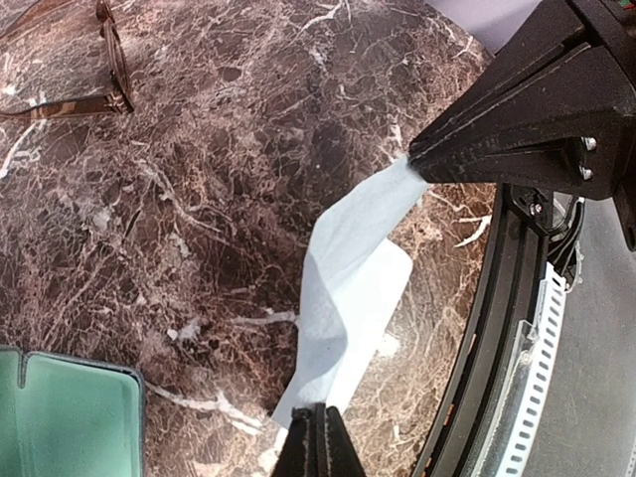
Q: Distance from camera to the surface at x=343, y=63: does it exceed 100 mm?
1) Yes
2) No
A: 1
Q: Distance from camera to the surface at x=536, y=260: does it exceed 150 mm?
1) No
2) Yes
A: 2
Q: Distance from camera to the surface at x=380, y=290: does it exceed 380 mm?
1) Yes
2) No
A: 2
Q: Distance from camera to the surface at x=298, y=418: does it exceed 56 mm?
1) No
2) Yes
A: 2
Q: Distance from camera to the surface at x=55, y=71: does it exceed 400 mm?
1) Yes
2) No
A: 2
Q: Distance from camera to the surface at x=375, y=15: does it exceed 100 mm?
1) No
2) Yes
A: 2
